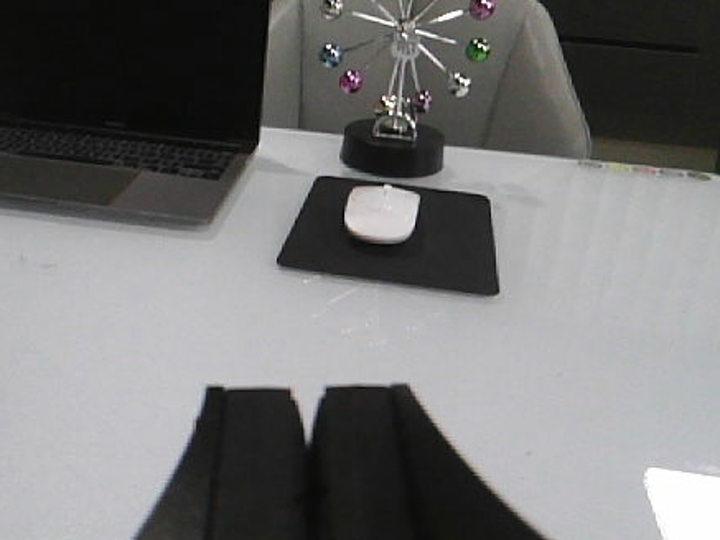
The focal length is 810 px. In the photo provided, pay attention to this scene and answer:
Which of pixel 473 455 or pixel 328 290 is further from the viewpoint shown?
pixel 328 290

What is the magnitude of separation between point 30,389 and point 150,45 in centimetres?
46.9

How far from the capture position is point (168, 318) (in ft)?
1.688

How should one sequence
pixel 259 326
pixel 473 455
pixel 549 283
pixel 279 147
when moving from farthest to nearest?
pixel 279 147 → pixel 549 283 → pixel 259 326 → pixel 473 455

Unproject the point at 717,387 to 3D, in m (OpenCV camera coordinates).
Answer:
(0.214, 0.070, 0.515)

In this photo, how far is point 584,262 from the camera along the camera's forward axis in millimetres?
664

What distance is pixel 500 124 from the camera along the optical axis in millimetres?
1012

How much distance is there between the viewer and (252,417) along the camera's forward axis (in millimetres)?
107

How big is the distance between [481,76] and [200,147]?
39.9 centimetres

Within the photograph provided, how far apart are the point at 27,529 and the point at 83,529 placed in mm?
24

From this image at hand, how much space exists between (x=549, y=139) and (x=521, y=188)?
178 millimetres

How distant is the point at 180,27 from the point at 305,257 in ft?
1.067

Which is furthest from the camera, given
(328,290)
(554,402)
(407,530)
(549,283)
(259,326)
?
(549,283)

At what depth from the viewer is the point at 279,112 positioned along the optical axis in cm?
101.0

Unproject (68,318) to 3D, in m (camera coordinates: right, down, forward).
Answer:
(-0.183, 0.031, 0.500)

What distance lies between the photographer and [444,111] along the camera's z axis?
102.5cm

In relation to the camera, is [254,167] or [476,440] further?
[254,167]

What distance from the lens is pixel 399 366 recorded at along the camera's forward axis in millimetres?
497

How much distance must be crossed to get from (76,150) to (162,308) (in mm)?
299

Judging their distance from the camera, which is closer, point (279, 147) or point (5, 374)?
point (5, 374)

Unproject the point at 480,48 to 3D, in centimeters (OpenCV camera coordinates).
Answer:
(11.7, -21.6, 79.5)

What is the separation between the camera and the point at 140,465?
392 millimetres

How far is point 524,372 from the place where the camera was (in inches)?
19.93
